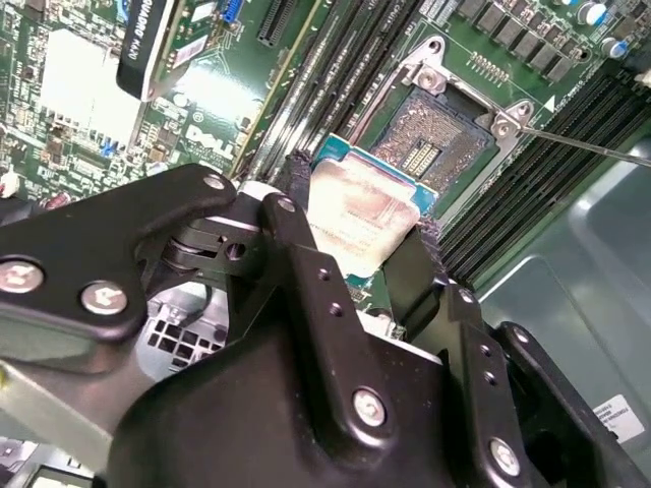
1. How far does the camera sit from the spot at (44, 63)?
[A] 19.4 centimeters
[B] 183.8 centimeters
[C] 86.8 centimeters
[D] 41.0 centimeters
A
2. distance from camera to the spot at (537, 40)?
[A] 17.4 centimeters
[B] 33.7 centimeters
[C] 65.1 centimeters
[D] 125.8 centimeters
A
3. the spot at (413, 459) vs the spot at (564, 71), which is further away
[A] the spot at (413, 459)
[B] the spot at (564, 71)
B
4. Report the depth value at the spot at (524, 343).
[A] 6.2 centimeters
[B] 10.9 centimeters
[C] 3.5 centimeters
B
